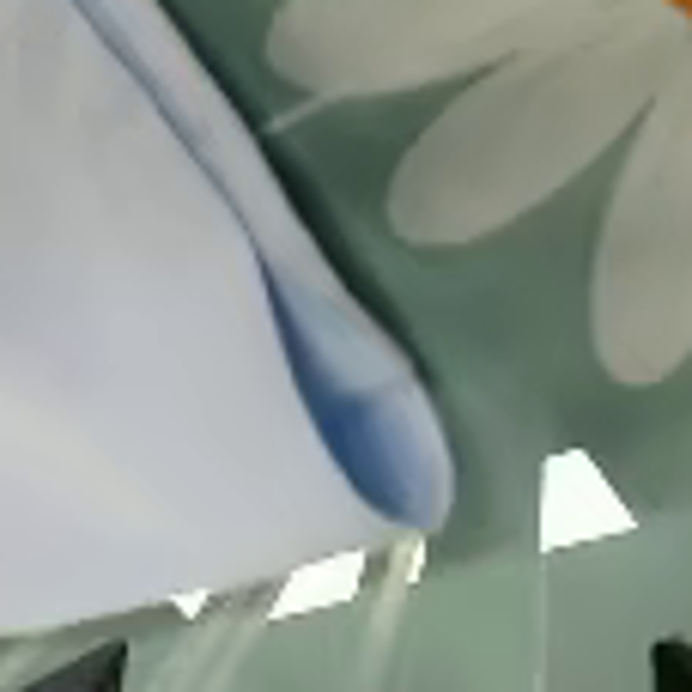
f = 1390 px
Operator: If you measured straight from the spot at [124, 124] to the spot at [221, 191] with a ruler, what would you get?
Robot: 1.5 cm
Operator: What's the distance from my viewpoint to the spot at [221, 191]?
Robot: 18.1 cm
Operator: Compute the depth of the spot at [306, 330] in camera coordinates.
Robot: 19.1 cm
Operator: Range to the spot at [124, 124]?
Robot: 18.1 cm
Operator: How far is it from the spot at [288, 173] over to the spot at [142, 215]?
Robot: 2.3 cm
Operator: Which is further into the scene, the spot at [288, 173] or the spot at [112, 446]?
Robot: the spot at [112, 446]
